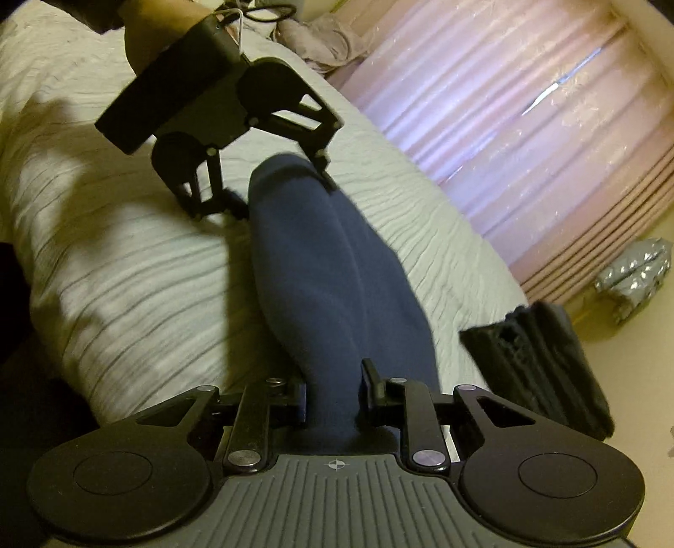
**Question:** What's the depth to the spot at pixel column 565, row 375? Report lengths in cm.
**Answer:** 38.5

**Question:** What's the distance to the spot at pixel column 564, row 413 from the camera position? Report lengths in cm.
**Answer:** 36.6

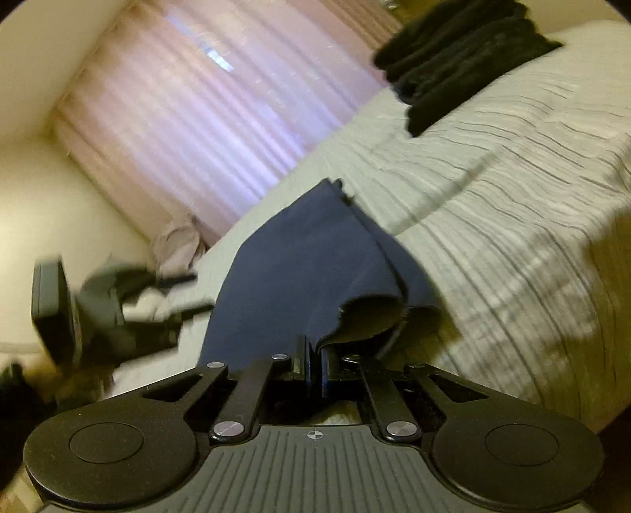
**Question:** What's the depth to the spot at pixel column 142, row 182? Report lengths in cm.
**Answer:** 185.8

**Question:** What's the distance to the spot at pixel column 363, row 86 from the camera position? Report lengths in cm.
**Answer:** 145.2

